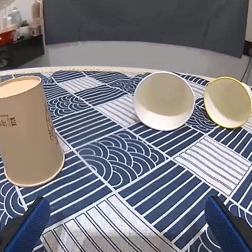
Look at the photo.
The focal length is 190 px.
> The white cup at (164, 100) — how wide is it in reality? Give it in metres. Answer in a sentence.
Width-wise, the white cup at (164, 100) comes in at 0.075 metres.
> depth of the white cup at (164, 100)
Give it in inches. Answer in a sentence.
The distance from the camera to the white cup at (164, 100) is 9.6 inches.
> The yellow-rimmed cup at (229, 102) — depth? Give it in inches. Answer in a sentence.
The yellow-rimmed cup at (229, 102) appears at a camera distance of 9.8 inches.
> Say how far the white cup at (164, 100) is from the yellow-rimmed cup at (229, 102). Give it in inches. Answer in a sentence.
Taking depth into account, the white cup at (164, 100) and the yellow-rimmed cup at (229, 102) are 4.0 inches apart.
